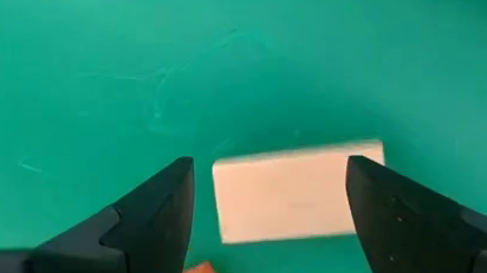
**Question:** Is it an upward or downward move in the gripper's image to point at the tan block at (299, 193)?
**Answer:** Down

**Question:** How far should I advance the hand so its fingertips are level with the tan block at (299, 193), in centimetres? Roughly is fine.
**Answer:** About 2 cm

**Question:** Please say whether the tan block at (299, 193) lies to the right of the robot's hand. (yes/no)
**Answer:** Yes

